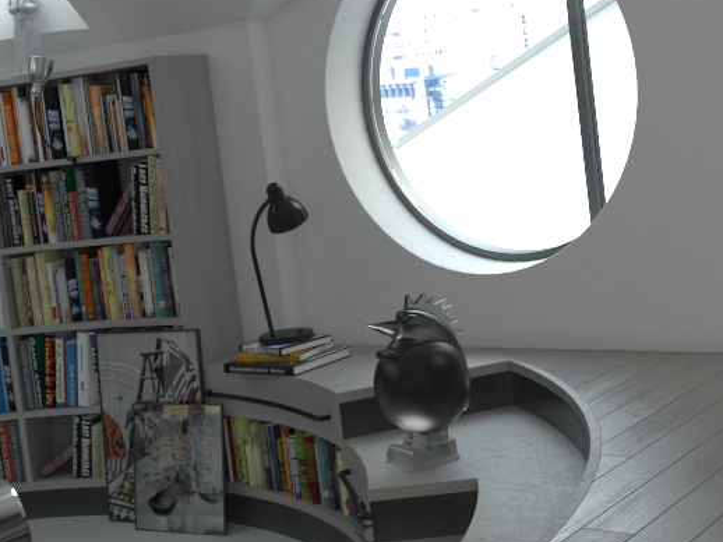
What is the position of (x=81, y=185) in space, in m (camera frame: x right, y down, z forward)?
(-1.28, -0.39, 5.64)

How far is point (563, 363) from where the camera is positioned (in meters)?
4.58

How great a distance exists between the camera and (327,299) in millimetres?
5543

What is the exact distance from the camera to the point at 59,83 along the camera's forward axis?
560cm

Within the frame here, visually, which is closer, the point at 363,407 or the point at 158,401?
the point at 363,407

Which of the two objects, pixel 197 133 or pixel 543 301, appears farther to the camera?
pixel 197 133

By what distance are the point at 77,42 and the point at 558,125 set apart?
19.7m

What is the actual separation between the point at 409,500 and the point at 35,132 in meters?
2.74

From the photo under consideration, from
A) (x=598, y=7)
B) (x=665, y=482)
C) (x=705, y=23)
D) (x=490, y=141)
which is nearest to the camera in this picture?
(x=665, y=482)

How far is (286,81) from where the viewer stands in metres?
5.47

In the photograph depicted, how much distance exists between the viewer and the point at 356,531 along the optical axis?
4.57 metres

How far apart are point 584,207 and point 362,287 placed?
19.8m

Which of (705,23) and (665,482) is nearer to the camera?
(665,482)

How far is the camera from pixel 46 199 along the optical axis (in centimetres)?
571

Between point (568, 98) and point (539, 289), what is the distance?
20.3 m

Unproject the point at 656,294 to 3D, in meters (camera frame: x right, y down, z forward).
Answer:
(1.08, 0.08, 4.56)

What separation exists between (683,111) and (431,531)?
172 centimetres

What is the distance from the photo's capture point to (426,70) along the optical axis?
117ft

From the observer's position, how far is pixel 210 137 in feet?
18.3

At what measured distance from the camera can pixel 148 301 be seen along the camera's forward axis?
18.4 feet

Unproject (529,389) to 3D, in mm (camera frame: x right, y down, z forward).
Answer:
(620, 433, 4598)

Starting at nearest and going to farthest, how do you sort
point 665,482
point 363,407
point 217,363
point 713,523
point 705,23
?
point 713,523 → point 665,482 → point 705,23 → point 363,407 → point 217,363

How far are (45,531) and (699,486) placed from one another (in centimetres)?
354
